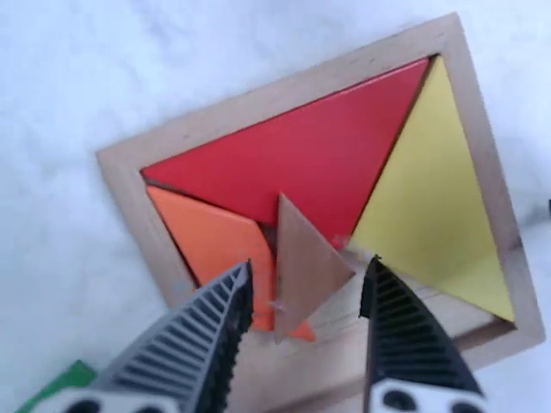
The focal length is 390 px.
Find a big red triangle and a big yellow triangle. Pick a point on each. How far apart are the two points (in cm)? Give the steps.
Big red triangle: pixel (319, 163), depth ≈ 12.4 cm
Big yellow triangle: pixel (430, 197), depth ≈ 12.9 cm
Gap in the image plane ≈ 3.8 cm
Depth gap = 12.9 - 12.4 = 0.5 cm
Distance = √(gap in the image plane² + depth gap²) = √(3.8² + 0.5²) = 3.8 cm
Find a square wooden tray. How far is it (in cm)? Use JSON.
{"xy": [120, 185], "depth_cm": 12.3}
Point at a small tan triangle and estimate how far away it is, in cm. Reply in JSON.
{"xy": [305, 268], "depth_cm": 12.8}
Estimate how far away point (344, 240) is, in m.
0.129
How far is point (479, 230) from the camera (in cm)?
13.2
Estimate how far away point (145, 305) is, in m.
0.134
